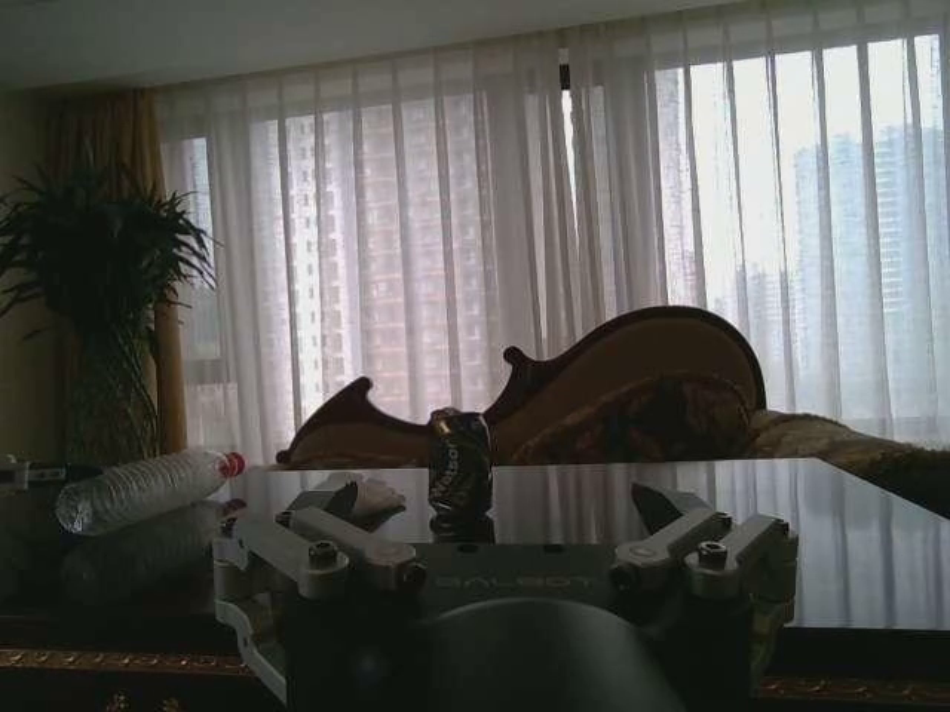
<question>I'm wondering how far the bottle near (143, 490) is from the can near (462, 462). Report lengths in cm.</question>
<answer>Just about 32.8 centimetres.</answer>
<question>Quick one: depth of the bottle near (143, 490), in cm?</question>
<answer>Roughly 58.0 centimetres from the viewpoint.</answer>
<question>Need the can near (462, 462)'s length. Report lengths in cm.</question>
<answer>I make the can near (462, 462) about 9.5 centimetres.</answer>
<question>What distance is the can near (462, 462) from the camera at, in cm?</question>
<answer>I'd estimate 53.2 centimetres.</answer>
